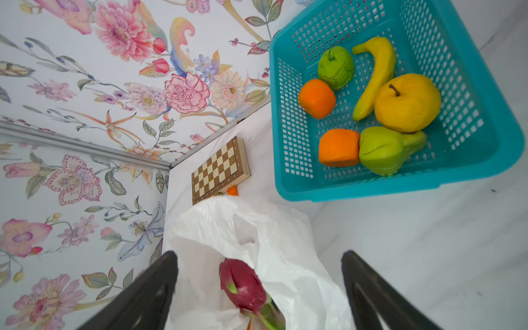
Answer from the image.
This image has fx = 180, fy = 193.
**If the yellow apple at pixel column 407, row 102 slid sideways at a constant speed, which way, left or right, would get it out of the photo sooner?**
right

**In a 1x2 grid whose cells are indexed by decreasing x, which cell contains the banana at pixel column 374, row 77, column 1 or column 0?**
column 0

